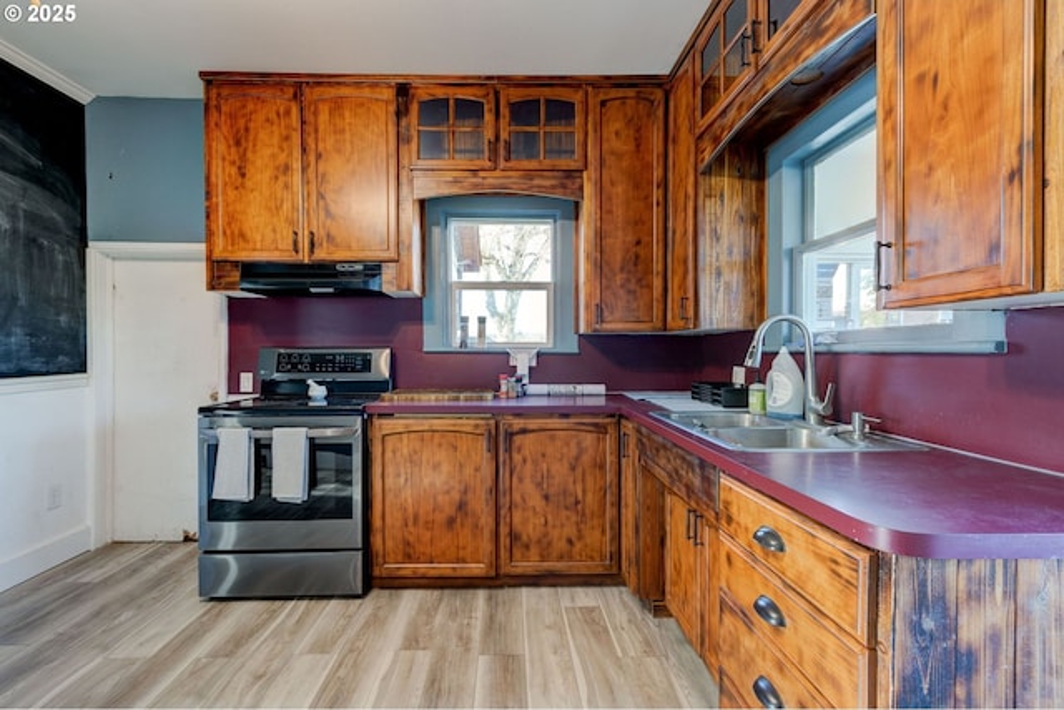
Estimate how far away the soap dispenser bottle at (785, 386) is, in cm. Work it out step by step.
Endpoints: (785, 346), (785, 418)
Real size ≈ 27.8 cm
Apparent size = 418 - 346 = 72 px
Focal length ≈ 520 px
Distance = focal length · real size / apparent size = 520 · 27.8 / 72 = 200.8 cm
